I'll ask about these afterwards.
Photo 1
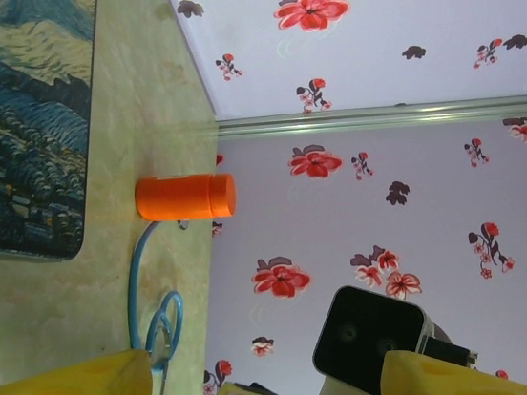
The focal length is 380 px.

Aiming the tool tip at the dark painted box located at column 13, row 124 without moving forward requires 101 mm left and 36 mm up.
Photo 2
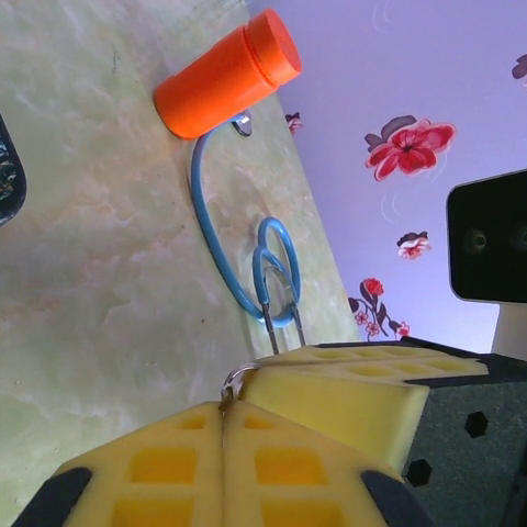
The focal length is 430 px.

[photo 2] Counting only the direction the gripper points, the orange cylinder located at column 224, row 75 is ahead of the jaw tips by 273 mm.
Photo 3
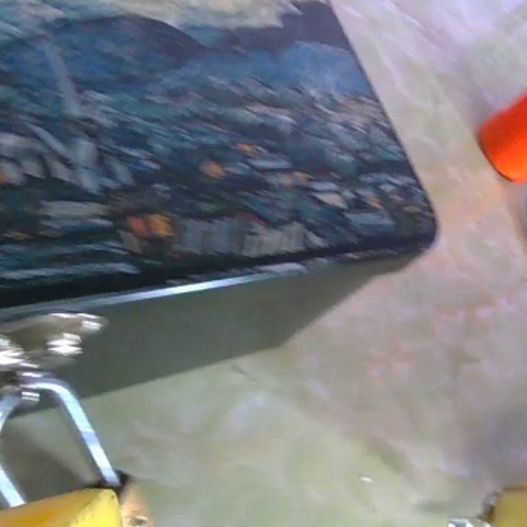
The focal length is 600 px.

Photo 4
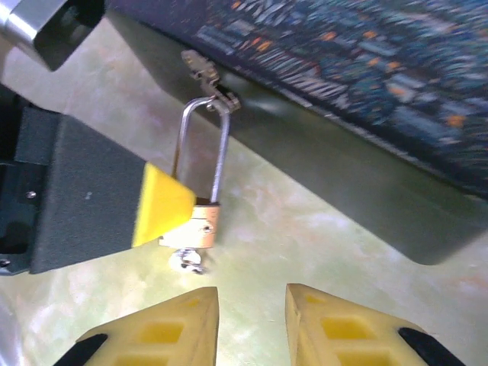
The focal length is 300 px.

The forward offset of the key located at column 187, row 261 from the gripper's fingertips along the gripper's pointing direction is 69 mm.
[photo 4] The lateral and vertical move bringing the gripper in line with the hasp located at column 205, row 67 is 19 mm left and 64 mm up.
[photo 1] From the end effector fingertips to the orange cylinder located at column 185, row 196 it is 346 mm.
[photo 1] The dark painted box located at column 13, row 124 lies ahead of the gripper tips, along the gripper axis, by 79 mm.
